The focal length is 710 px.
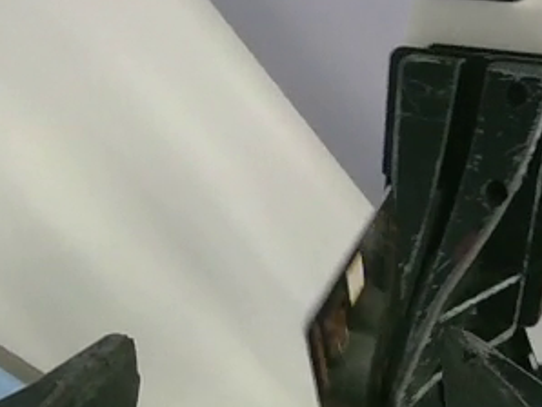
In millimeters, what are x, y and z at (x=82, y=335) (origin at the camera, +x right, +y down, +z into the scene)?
(-121, 85, 453)

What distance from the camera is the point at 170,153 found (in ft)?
2.036

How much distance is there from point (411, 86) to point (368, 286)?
74 millimetres

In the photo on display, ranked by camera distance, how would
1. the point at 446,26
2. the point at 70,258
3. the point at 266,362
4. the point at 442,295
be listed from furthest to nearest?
the point at 266,362 → the point at 70,258 → the point at 446,26 → the point at 442,295

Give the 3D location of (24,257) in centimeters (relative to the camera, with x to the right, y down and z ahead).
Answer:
(-15.8, 3.5, 45.7)

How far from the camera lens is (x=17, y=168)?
49.4cm

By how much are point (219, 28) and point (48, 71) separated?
0.282 m

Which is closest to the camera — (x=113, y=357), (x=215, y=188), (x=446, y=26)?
(x=113, y=357)

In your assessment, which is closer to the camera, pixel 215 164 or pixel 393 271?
pixel 393 271

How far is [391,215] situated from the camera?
248mm

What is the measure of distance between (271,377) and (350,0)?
462 mm

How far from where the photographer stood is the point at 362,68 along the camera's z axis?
33.19 inches

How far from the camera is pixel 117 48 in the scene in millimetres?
653

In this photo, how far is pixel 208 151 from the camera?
0.662 m

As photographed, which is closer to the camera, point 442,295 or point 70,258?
point 442,295

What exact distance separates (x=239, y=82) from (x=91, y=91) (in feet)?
0.701

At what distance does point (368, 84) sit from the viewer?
84.6 centimetres

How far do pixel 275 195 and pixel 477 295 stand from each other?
45.8 centimetres

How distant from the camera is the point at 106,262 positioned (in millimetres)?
501

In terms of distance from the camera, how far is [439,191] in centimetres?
24.7

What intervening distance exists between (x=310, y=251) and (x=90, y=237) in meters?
0.251

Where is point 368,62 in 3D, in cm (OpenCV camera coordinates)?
(11.3, -16.2, 83.7)

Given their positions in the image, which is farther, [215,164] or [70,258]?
[215,164]
